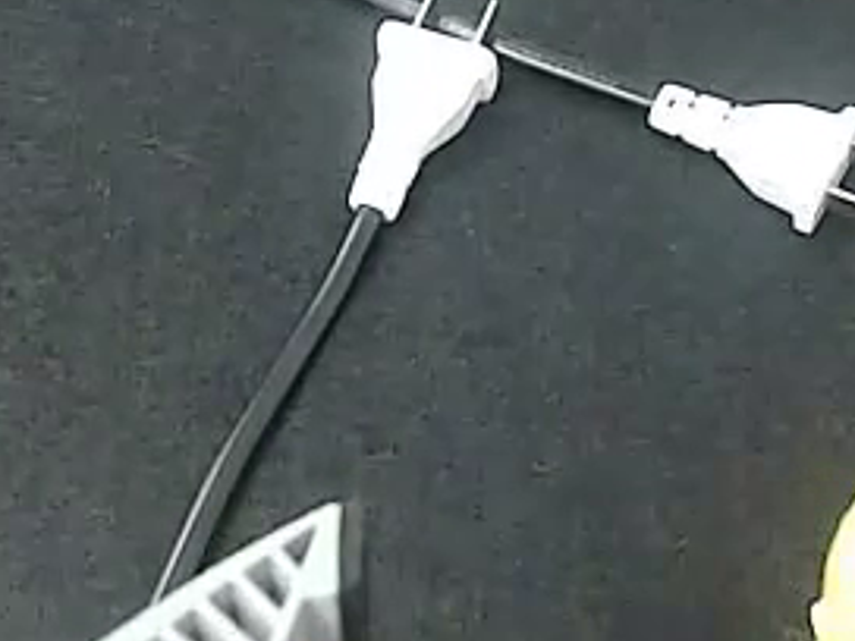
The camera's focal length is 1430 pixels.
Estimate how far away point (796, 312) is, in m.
0.260
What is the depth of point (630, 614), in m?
0.228
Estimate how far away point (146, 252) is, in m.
0.261
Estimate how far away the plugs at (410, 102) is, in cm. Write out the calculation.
Physical span ≈ 2.0 cm
Edge pixels: (371, 95), (473, 113)
Span in the image = √((473 - 371)² + (113 - 95)²) = 104 px
Distance = focal length × physical span / span in the image = 1430 × 2.0 / 104 = 27.5 cm
